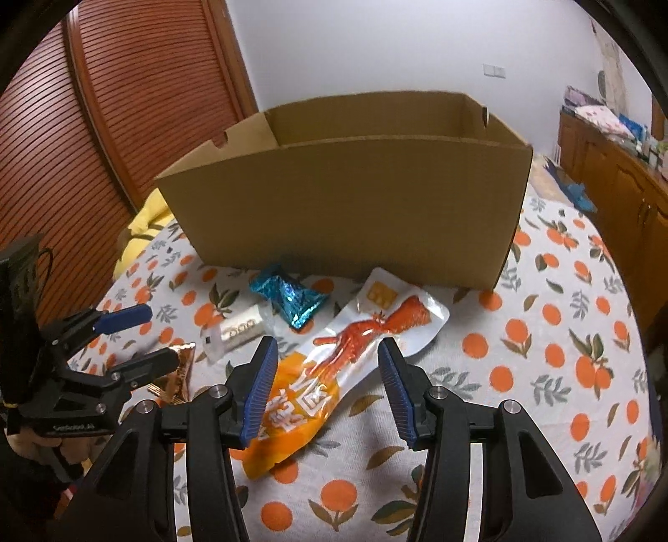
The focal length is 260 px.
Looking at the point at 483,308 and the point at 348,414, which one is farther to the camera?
the point at 483,308

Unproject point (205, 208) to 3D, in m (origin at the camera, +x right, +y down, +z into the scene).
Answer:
(-0.107, -0.060, 0.204)

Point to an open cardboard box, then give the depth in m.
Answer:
(354, 213), 0.167 m

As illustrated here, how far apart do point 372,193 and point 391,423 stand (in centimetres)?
14.1

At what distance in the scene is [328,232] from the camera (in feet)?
0.615

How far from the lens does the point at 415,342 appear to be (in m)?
0.154

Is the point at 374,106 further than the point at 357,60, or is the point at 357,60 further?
the point at 357,60

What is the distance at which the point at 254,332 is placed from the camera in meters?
0.195

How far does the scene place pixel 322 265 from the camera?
8.71 inches

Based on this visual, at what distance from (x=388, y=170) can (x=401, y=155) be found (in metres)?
0.013

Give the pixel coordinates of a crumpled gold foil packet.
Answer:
[177,371]

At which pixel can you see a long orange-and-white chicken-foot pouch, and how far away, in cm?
(334, 367), 15.6 cm

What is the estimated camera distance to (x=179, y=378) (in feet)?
0.537

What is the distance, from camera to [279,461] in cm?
11.5

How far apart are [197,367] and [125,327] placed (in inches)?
3.14

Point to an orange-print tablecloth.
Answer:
(563, 375)

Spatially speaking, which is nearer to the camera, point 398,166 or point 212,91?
point 398,166

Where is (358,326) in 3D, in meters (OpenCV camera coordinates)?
(0.021, 0.034, 0.170)

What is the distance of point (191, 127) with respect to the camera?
80.2cm

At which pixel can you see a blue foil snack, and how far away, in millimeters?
(292, 295), 207 millimeters

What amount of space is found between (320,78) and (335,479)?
2179mm

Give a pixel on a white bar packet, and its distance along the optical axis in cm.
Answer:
[236, 331], 19.1 cm

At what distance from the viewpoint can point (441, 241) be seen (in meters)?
0.162
